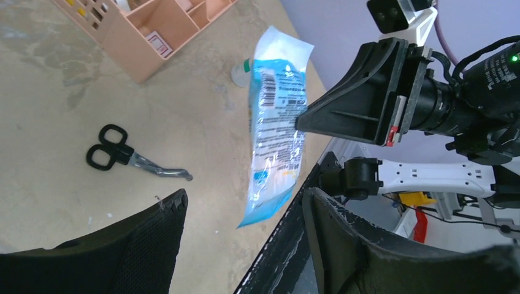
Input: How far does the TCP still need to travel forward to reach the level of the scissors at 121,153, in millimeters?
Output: 150 millimeters
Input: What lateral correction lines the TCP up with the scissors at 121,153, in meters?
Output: 0.181 meters left
